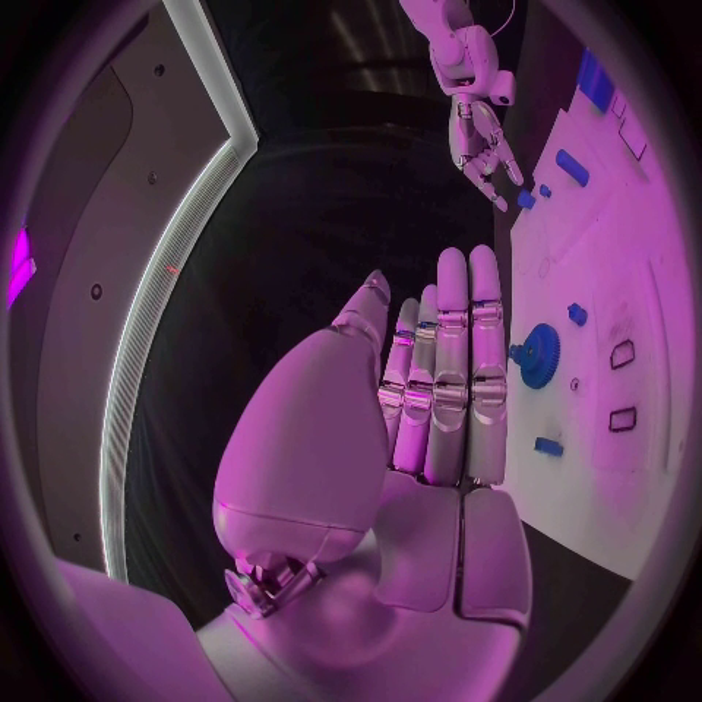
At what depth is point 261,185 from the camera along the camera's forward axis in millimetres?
872

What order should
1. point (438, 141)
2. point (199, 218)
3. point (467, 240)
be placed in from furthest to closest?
point (199, 218) > point (438, 141) > point (467, 240)

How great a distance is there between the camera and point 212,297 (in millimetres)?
739

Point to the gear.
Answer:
[538, 356]

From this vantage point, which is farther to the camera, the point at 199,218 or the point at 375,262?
the point at 199,218

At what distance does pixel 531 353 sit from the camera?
175 mm

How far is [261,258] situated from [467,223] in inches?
31.03

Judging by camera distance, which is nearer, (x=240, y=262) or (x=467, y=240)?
(x=467, y=240)

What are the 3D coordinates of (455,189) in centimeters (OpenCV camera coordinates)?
(39.1, -50.4, 62.1)

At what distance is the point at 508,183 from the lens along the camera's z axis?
1.071 ft

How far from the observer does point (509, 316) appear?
26.3cm

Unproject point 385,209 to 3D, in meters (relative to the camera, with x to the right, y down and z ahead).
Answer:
(0.111, -0.412, 0.655)

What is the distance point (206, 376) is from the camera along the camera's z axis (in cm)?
64.8

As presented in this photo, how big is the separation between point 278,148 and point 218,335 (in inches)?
39.68

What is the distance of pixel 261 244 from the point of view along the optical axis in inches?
29.23

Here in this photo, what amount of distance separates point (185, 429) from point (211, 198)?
3.557 feet

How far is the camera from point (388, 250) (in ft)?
2.020

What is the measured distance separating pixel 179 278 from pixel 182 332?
0.352m
